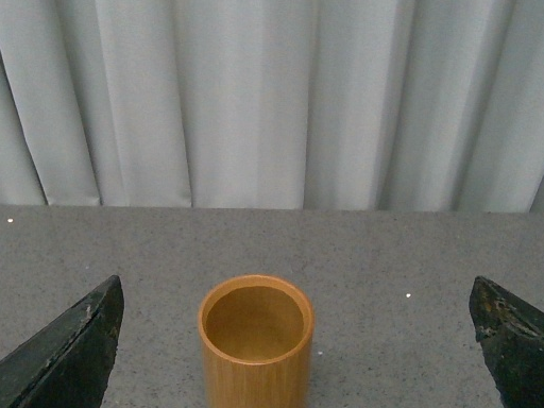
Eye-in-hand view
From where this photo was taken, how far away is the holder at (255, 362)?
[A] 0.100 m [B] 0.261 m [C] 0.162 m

B

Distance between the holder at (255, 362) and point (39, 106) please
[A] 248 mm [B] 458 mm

B

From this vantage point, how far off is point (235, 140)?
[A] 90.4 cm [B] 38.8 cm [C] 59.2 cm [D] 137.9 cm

C

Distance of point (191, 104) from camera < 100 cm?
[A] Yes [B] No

A

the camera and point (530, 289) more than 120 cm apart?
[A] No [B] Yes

A

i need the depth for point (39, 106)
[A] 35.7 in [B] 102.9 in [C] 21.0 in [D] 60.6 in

C

